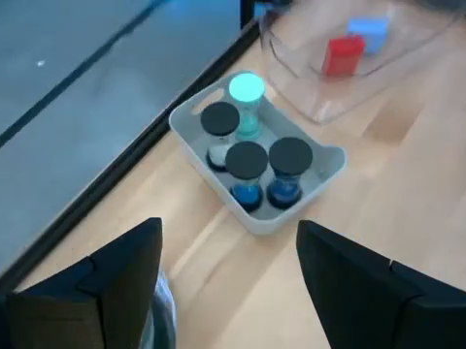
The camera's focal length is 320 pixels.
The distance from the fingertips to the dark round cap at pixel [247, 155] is 24.0 centimetres.
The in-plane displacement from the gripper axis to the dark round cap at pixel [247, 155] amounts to 4.1 centimetres to the right and 3.9 centimetres down.
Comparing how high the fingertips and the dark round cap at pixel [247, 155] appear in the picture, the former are lower.
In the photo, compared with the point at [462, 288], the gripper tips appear higher.
